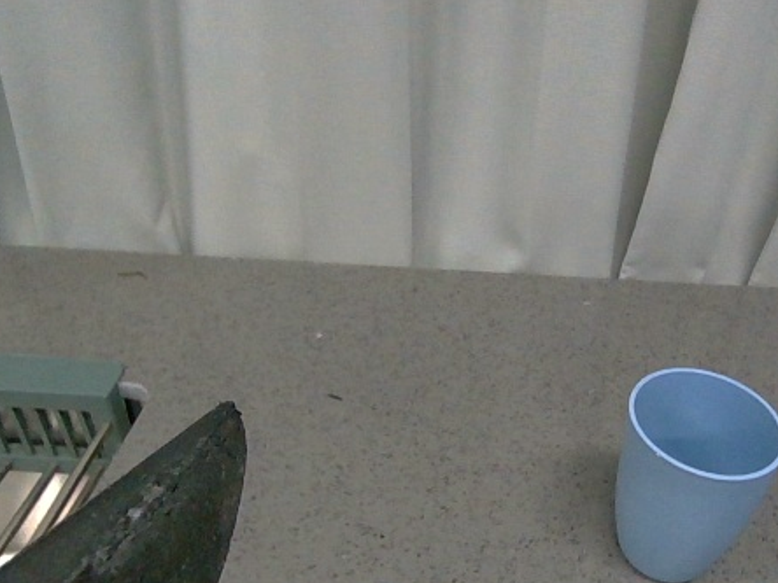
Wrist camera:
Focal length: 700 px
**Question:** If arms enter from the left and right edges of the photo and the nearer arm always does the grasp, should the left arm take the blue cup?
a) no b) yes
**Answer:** a

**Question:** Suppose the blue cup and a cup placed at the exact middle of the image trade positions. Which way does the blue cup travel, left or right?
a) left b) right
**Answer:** a

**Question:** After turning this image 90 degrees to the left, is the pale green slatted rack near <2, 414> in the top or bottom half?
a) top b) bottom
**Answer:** b

